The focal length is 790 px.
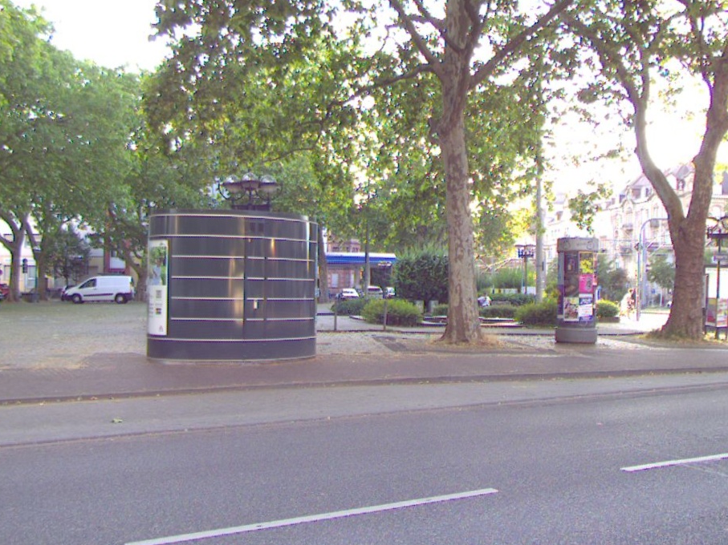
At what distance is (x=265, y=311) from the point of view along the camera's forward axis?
14831mm

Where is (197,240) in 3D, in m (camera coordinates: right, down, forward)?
(-3.05, -0.57, 14.37)

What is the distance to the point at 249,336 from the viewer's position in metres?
14.7

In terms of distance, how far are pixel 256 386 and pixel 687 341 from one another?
13056 mm

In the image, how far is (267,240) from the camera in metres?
14.9

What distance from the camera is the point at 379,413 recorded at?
9.89 metres

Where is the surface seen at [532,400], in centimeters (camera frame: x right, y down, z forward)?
(239, 175, 1126)

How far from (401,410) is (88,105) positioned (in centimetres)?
3395

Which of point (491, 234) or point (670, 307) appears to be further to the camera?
point (491, 234)

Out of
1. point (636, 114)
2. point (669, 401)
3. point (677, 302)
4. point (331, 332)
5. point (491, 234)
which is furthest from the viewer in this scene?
point (491, 234)

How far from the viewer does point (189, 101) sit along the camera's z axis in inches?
840

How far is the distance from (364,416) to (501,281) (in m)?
37.5

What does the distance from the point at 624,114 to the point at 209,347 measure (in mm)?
18710

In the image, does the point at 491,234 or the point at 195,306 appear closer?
the point at 195,306

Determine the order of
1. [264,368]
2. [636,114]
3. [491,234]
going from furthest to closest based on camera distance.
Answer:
[491,234]
[636,114]
[264,368]

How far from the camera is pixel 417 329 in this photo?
76.0ft

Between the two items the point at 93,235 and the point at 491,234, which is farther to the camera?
the point at 93,235

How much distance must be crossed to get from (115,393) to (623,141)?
2394 cm

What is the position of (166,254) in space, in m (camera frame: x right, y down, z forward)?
(-3.60, -0.32, 14.35)

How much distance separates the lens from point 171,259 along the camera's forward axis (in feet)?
47.3

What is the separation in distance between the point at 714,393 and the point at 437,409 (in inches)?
184

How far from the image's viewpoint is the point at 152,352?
47.5ft

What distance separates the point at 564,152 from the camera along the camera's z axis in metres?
32.0
